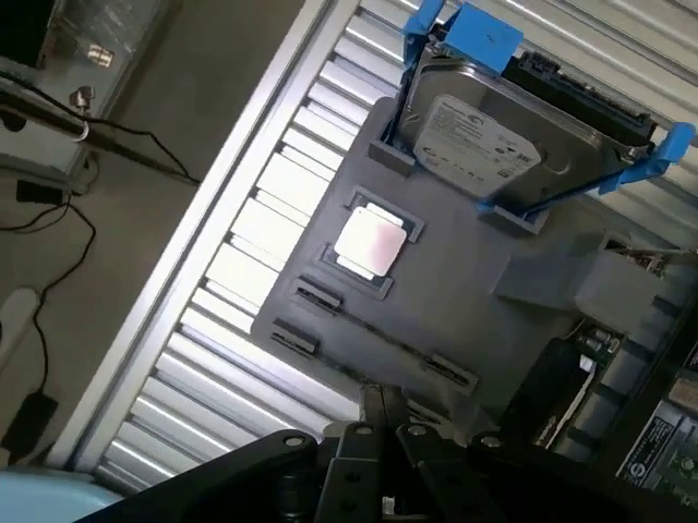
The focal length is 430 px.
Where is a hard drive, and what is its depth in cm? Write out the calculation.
Location: (485, 132)
Opposite edges: (414, 74), (598, 177)
Size in the image = sqrt((598 - 414)**2 + (177 - 74)**2) = 211 px
True size ~ 9.8 cm
Depth = focal length * true size / size in the image = 430 * 9.8 / 211 = 20.0 cm
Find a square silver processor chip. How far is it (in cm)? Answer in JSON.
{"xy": [373, 240], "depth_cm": 30.4}
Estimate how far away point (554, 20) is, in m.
0.324
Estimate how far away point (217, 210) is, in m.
0.329
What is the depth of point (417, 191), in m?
0.317
